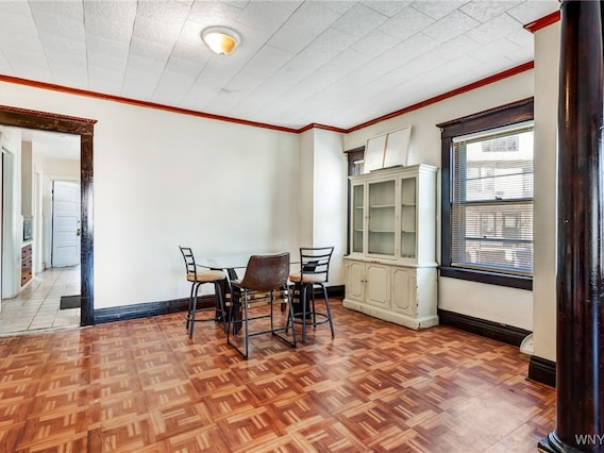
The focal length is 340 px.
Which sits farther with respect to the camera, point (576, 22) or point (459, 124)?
point (459, 124)

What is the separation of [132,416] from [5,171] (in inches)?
180

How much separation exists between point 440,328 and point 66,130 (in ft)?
15.5

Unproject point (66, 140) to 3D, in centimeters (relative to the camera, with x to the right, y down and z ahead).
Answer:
(-428, -156, 608)

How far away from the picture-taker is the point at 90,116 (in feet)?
12.6

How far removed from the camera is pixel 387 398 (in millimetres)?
2269

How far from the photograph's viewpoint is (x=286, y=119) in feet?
15.9

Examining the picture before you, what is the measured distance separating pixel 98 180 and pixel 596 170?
4422mm

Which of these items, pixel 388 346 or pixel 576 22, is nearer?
pixel 576 22

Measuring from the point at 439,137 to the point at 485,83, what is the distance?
702mm

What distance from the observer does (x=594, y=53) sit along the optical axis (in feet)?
5.51

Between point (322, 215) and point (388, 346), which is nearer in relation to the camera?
point (388, 346)

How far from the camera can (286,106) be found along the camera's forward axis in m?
4.31

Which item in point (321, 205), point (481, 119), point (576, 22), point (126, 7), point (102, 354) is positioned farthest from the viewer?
point (321, 205)

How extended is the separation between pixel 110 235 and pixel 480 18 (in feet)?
13.8

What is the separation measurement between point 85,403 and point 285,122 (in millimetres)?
4065

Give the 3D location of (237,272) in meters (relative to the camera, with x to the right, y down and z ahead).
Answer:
(-0.91, 0.66, 4.77)

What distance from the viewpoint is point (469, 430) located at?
193 centimetres

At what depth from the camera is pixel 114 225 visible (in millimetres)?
3987

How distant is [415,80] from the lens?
3.49 metres

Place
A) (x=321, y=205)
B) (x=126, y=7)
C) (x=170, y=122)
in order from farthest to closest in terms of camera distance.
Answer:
1. (x=321, y=205)
2. (x=170, y=122)
3. (x=126, y=7)

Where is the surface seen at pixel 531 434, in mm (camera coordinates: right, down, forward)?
(1281, 1162, 1893)

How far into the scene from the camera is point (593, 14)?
1686 mm
